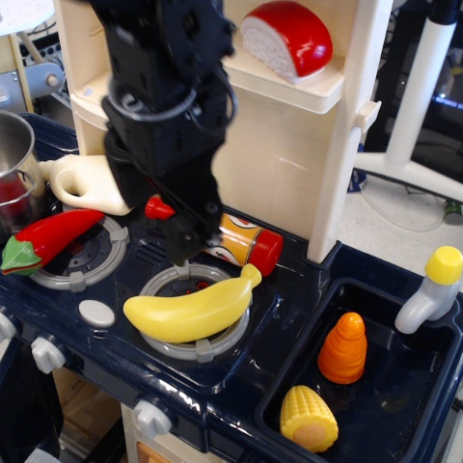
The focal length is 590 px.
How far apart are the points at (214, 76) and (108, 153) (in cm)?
8.8
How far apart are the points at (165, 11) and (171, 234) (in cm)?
12.8
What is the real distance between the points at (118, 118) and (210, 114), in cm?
5.9
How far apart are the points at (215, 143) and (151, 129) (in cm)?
4.8
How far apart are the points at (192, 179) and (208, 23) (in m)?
0.080
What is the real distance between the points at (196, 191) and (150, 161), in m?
0.027
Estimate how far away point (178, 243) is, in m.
0.306
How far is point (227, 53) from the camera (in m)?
0.261
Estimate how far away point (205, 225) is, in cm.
29.3
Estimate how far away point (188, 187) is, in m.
0.289
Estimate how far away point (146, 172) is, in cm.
29.7
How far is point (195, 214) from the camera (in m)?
0.293
